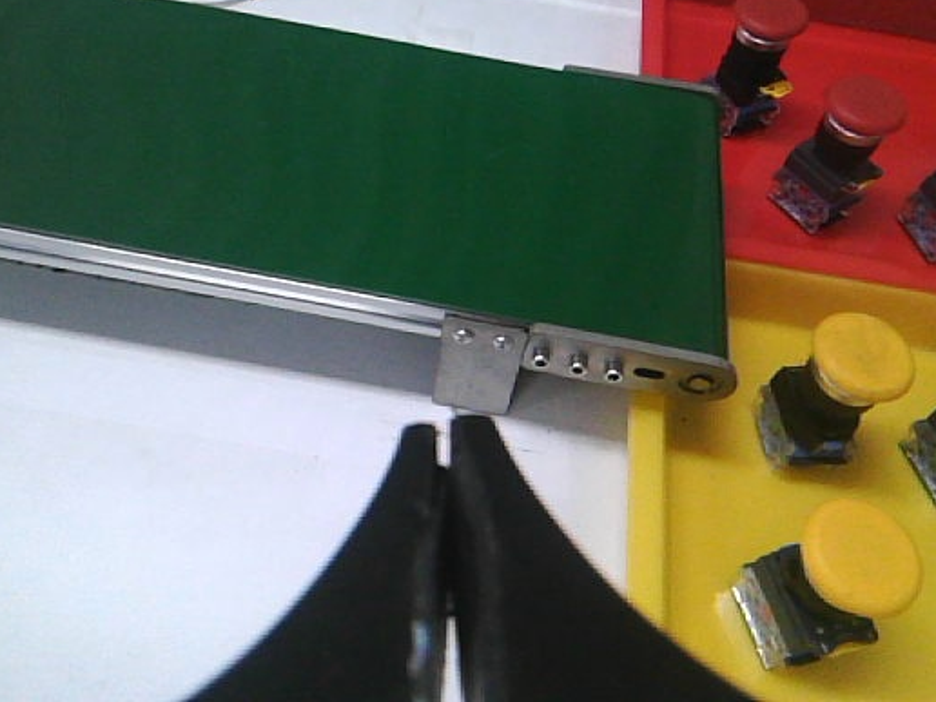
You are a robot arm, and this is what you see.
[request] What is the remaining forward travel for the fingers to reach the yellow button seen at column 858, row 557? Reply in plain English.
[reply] Approximately 138 mm.
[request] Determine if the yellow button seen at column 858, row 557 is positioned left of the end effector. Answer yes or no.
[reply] No
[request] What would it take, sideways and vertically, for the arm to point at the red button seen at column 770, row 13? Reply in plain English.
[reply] 163 mm to the right and 21 mm up to line up with the red button seen at column 770, row 13.
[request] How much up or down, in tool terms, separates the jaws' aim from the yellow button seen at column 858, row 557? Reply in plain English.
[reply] Looks like 123 mm down.
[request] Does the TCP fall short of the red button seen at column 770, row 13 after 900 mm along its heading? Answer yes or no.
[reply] No
